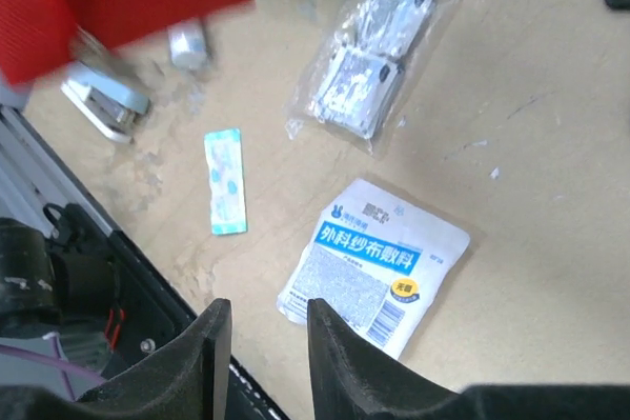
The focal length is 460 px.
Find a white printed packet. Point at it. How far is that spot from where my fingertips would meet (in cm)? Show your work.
Where the fingertips would meet: at (268, 307), depth: about 15.0 cm
White printed packet: at (381, 255), depth: about 30.5 cm
Forward = object depth - fingertip depth = 30.5 - 15.0 = 15.5 cm
Right of the fingertips: about 7.3 cm
Down from the fingertips: about -1.9 cm
Distance = sqrt(forward^2 + right^2 + down^2) = sqrt(15.5^2 + 7.3^2 + (-1.9)^2) = 17.2 cm
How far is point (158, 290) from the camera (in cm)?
42.5
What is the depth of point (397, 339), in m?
0.297
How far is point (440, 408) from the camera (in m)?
0.041
